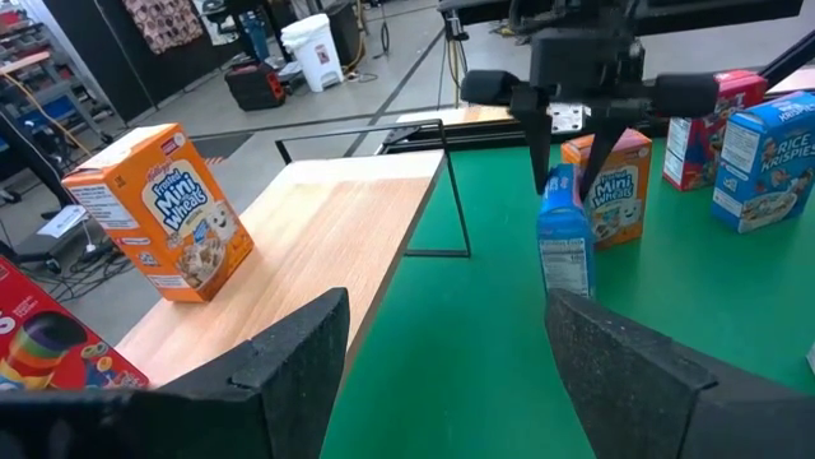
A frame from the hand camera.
To drag the orange box seen at x=145, y=189 toward the centre of the photo, which way should it be pulled, left or right?
A: left
B: right
Answer: B: right
If the robot was trying to centre the blue cereal box seen at x=765, y=174, did its aim overshoot to the left?
A: yes
B: no
Answer: A: yes
